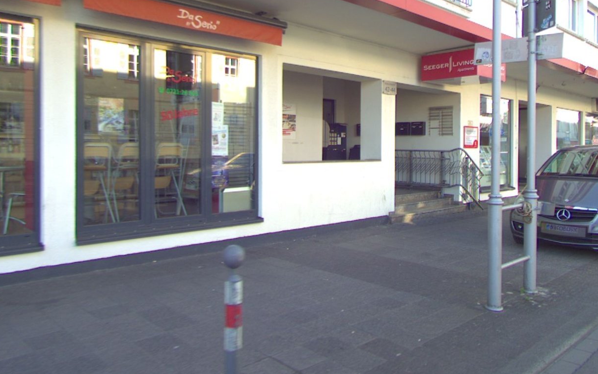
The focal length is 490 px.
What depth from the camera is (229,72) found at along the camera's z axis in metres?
6.94

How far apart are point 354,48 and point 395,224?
320 cm

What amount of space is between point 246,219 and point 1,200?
3.42 metres

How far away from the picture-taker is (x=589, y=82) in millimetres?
15039

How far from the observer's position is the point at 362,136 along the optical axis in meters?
9.57

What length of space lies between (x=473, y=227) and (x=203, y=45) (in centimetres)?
575

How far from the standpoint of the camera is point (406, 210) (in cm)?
1002

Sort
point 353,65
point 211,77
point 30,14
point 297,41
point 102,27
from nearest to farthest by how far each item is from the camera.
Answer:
point 30,14
point 102,27
point 211,77
point 297,41
point 353,65

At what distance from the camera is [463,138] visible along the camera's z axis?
11.4 meters

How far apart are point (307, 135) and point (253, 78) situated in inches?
136

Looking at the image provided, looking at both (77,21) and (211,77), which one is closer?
(77,21)

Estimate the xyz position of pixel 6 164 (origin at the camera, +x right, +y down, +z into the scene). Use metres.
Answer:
(-3.39, -0.25, 5.61)

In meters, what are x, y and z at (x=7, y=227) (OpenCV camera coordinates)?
(-3.29, 0.44, 5.52)

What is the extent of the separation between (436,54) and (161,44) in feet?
18.7

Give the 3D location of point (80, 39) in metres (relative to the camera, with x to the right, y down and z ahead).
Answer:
(-2.46, -1.60, 5.37)

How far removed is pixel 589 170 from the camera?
24.1 feet

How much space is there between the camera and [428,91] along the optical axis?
38.9 feet

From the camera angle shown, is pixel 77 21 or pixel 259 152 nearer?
pixel 77 21

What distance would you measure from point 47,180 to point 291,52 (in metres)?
3.97

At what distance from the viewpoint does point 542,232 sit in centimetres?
714

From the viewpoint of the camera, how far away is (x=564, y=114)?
59.1 feet

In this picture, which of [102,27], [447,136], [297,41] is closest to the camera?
[102,27]

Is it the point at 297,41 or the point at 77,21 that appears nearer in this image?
the point at 77,21
